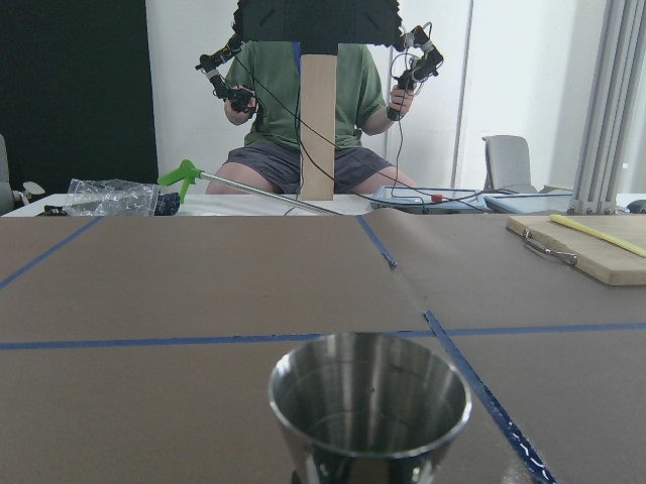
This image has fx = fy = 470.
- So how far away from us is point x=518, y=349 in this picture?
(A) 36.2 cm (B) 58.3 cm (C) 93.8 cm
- (A) 36.2 cm
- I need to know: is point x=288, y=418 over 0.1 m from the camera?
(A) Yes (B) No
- (A) Yes
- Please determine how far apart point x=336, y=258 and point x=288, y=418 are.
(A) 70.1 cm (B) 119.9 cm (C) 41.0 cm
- (C) 41.0 cm
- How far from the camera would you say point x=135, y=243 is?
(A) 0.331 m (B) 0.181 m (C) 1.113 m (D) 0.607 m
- (D) 0.607 m
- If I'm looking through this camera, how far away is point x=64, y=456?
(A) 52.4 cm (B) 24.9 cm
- (B) 24.9 cm
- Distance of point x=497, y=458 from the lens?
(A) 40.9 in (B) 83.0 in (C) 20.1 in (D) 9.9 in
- (D) 9.9 in
